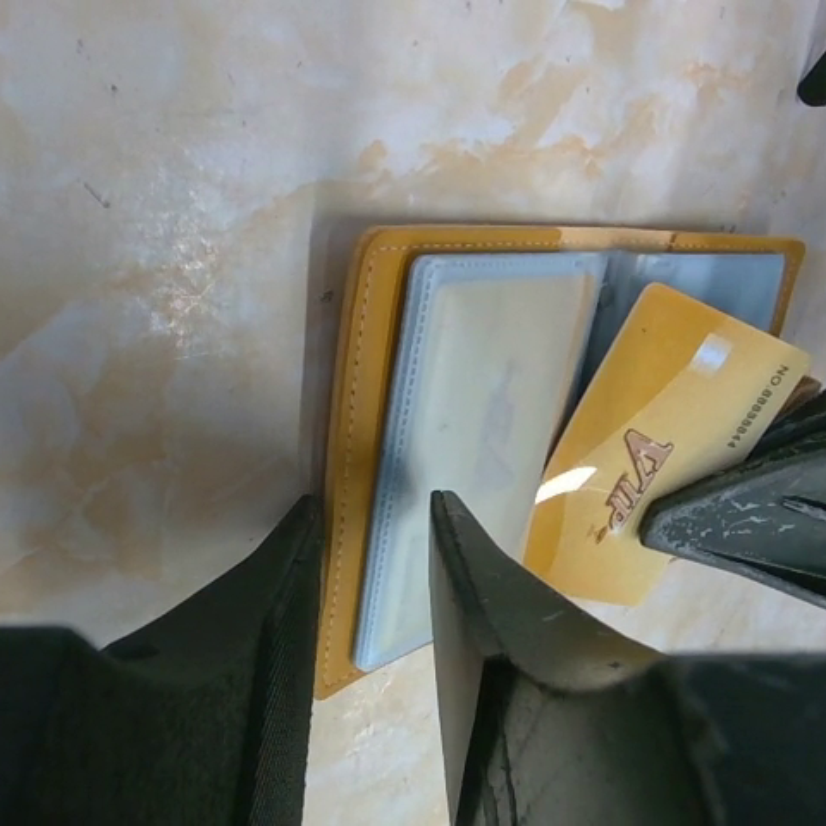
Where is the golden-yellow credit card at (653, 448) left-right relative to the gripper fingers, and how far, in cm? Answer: 7.0 right
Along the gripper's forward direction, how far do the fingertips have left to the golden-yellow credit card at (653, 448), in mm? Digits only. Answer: 34
